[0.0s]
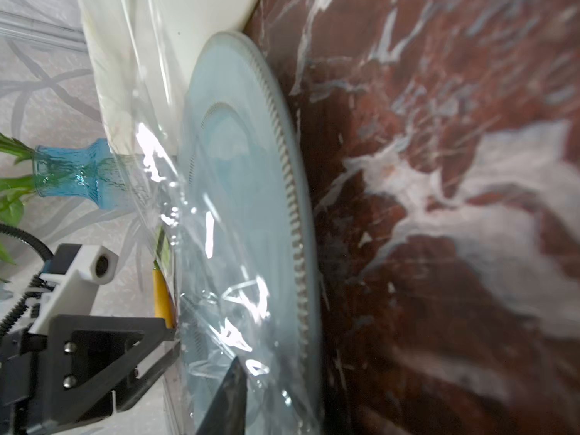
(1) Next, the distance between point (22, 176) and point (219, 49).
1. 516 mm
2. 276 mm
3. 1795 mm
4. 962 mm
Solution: 1
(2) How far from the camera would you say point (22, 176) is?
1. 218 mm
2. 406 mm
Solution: 2
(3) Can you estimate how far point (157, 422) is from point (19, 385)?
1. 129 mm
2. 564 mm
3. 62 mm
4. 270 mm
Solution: 2
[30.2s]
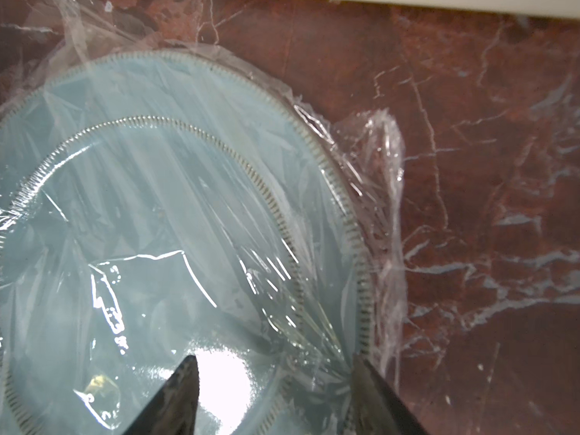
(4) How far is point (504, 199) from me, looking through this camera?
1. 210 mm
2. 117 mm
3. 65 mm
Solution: 2
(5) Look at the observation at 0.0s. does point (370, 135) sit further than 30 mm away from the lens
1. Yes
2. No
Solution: 1
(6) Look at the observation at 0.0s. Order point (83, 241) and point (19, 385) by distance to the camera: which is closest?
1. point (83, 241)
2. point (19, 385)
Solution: 2
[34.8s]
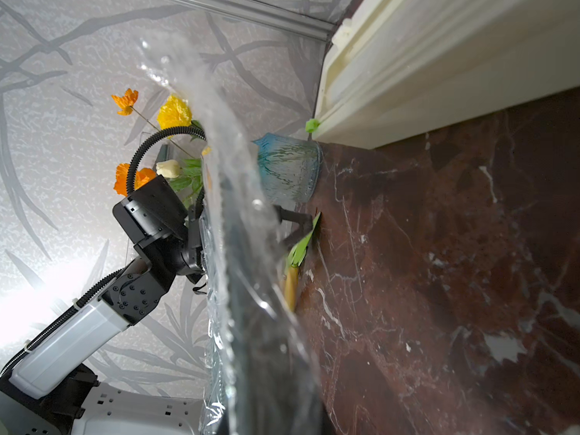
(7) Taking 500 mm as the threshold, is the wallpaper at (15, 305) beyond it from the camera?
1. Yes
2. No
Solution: 1
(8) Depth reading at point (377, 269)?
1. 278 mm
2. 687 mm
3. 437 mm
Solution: 1
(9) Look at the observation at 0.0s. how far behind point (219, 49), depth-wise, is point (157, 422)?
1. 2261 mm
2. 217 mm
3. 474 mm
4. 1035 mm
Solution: 3
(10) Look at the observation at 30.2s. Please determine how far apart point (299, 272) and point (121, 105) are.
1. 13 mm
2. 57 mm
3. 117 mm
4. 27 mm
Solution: 3
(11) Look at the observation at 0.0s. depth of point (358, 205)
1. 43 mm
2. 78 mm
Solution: 2
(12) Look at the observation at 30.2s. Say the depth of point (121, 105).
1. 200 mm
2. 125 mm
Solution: 2
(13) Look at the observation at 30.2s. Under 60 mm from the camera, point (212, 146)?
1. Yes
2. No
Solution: 2
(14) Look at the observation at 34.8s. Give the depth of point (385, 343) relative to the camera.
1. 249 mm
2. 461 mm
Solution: 1
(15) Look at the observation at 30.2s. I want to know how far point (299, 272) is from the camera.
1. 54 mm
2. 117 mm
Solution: 2
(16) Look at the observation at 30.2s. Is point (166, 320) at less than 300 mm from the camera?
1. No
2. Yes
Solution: 2
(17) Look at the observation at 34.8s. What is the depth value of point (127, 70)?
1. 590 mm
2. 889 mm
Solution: 1
